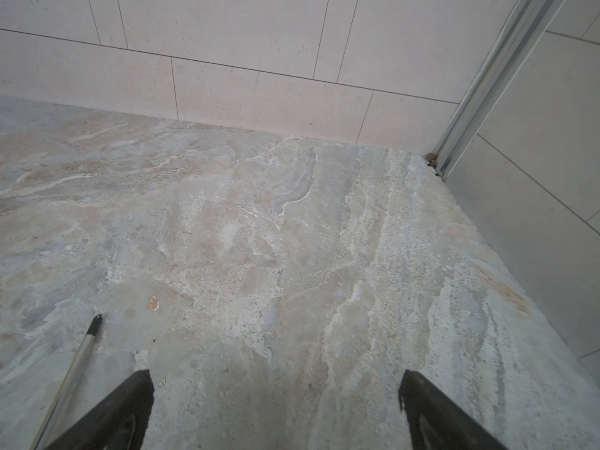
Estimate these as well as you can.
Prompt: Along the viewing direction, how far away is the point at column 81, row 112? Report lengths in inches. Format: JSON
Response: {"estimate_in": 15}

Prompt: Let me know the depth of the point at column 414, row 151. Report lengths in inches. Format: JSON
Response: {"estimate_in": 19}

Prompt: What distance separates the point at column 530, row 110 from the camera? Report lengths in inches. Format: JSON
Response: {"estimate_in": 14}

Prompt: Estimate the real-world distance between the point at column 236, row 117 and the point at column 490, row 156. Report lengths in inches. Format: JSON
Response: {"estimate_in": 15}

Prompt: What's the depth of the point at column 490, row 156 in this frame? Report lengths in inches. Format: JSON
Response: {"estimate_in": 16}

Prompt: Please determine how far apart the point at column 530, row 110 and the point at column 470, row 24 are. Report lengths in inches. Format: JSON
Response: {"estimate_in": 5}

Prompt: Would you say the point at column 183, row 57 sits under 20 inches away from the camera? Format: JSON
Response: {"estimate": true}

